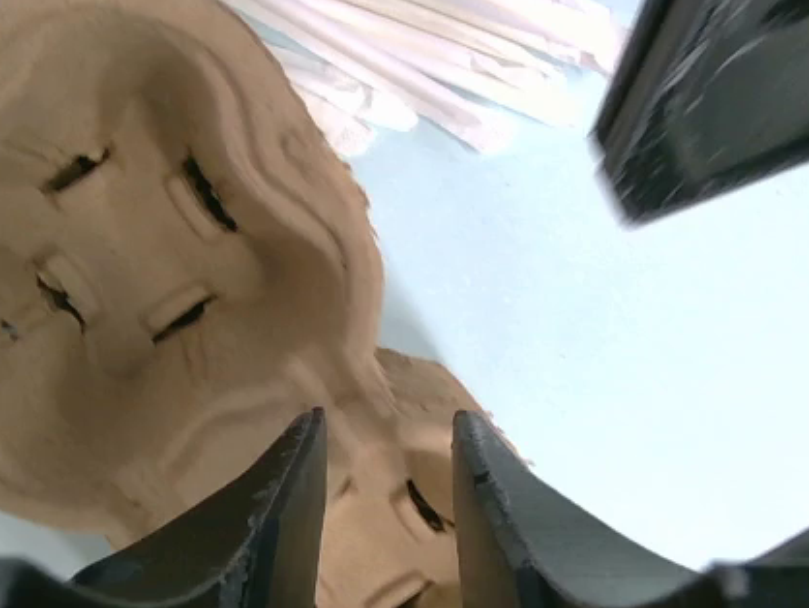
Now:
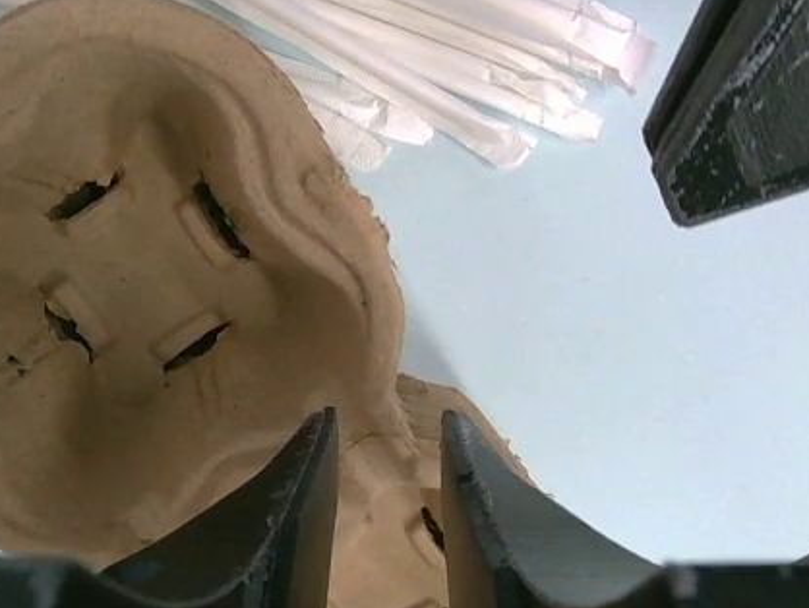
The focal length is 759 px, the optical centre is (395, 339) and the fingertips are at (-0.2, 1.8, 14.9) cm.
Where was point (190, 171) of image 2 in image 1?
[178, 146]
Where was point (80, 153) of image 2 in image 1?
[72, 126]
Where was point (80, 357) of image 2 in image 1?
[72, 327]
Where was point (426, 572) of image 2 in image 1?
[412, 544]
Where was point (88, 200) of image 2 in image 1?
[79, 174]
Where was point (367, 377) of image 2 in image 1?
[347, 338]
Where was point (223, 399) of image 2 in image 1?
[209, 365]
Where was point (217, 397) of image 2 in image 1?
[204, 363]
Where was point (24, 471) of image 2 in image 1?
[16, 432]
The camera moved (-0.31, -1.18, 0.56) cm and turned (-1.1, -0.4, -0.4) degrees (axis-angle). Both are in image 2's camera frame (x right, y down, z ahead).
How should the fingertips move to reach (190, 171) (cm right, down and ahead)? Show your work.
Same point in image 1: (178, 146)
Lens distortion: small
Corrected for the turn = (178, 146) rotated by (1.1, 0.4, 0.4) degrees = (184, 129)
Parallax in y = 129 − 171 = -42 px
Pixels from centre = 129 − 339 = -210 px
Depth = (focal length × move down − pixels from centre × move ahead) ÷ parallax = (759 × (-1.18) − (-210) × 0.56) ÷ (-42) = (-895.62 − (-117.6)) ÷ (-42) = -778.02 ÷ (-42) = 18.5 cm
Right of the camera = (x − centre x) × depth ÷ focal length = (190 − 395) × 18.5 ÷ 759 = -5.0 cm
Down from the camera = (y − centre y) × depth ÷ focal length = (171 − 339) × 18.5 ÷ 759 = -4.1 cm
Offset = (right, down, depth) − fingertips = (-5.0, -4.1, 18.5) − (-0.2, 1.8, 14.9) = (-4.8, -5.9, 3.6) cm
Between the fingers? no
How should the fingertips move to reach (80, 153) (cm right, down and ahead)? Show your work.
Same point in image 1: (72, 126)
Lens distortion: small
Corrected for the turn = (72, 126) rotated by (1.1, 0.4, 0.4) degrees = (78, 109)
Parallax in y = 109 − 153 = -44 px
Pixels from centre = 109 − 339 = -230 px
Depth = (focal length × move down − pixels from centre × move ahead) ÷ parallax = (759 × (-1.18) − (-230) × 0.56) ÷ (-44) = (-895.62 − (-128.8)) ÷ (-44) = -766.82 ÷ (-44) = 17.4 cm
Right of the camera = (x − centre x) × depth ÷ focal length = (80 − 395) × 17.4 ÷ 759 = -7.2 cm
Down from the camera = (y − centre y) × depth ÷ focal length = (153 − 339) × 17.4 ÷ 759 = -4.3 cm
Offset = (right, down, depth) − fingertips = (-7.2, -4.3, 17.4) − (-0.2, 1.8, 14.9) = (-7.0, -6.1, 2.5) cm
Between the fingers? no
